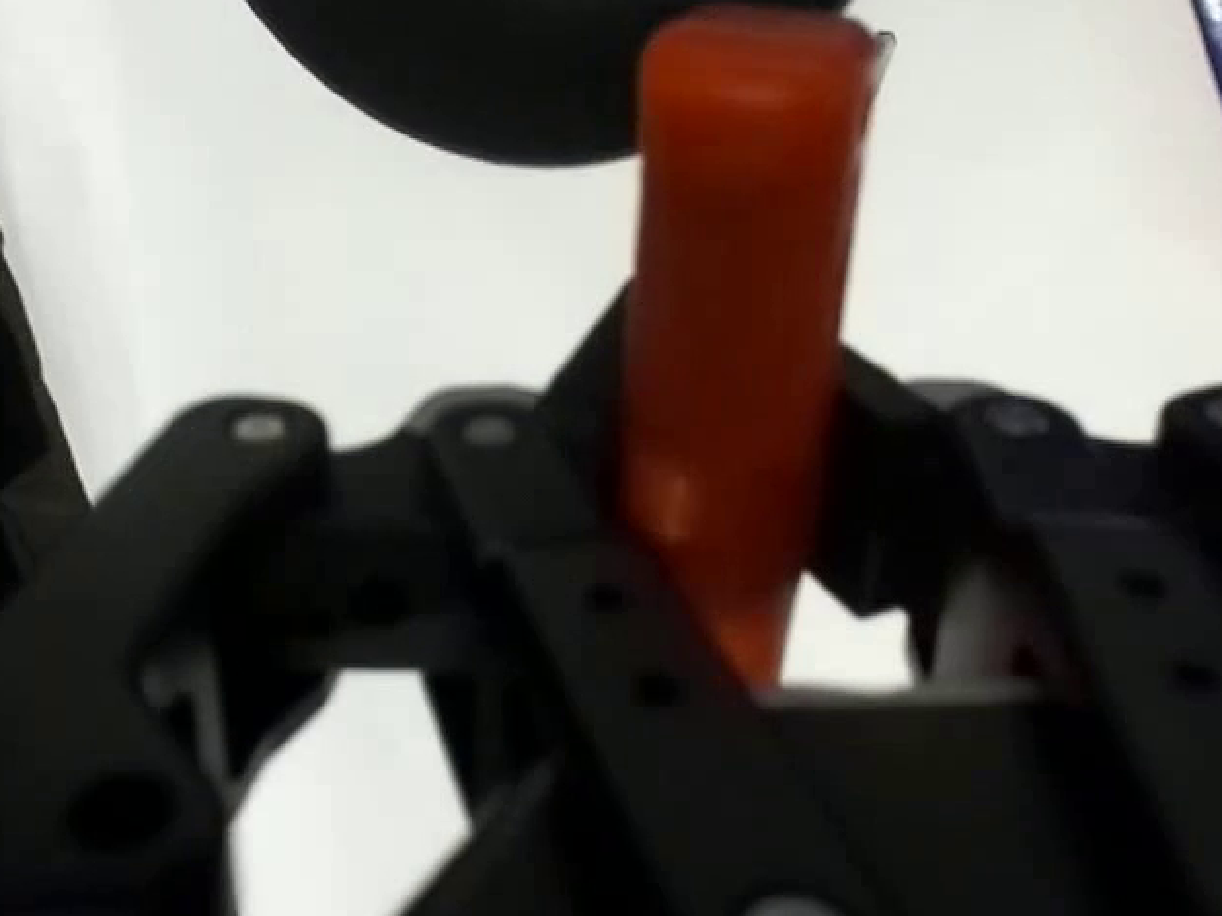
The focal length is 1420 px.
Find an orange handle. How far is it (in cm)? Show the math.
Pixel: (741, 301)
Endpoints: (622, 330), (840, 358)
Size in the image = sqrt((840 - 622)^2 + (358 - 330)^2) = 220 px
Actual size: about 2.1 cm
Distance from the camera = focal length * actual size / size in the image = 1420 * 2.1 / 220 = 13.6 cm
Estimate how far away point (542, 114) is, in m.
0.328
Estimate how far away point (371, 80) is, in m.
0.339
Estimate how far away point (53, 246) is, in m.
0.536
